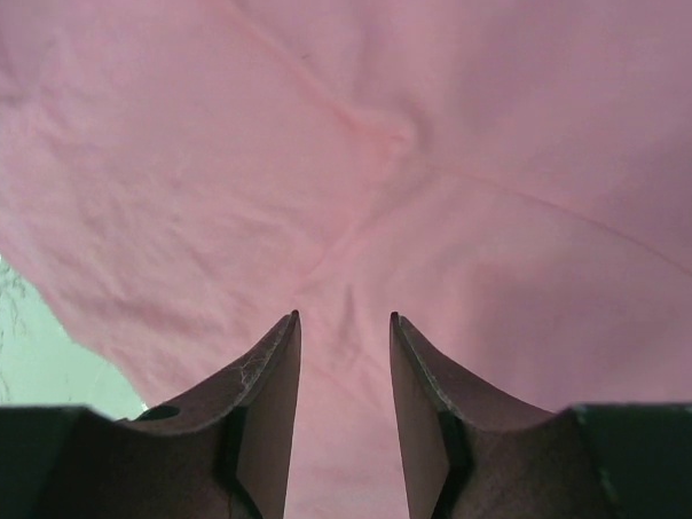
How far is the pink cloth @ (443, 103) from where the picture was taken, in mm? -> about 187 mm
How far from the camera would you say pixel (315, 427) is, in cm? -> about 25.4 cm
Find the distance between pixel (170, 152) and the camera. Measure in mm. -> about 242 mm
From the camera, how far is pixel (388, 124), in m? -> about 0.198 m
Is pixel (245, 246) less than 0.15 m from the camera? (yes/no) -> no
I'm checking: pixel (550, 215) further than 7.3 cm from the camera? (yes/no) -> yes
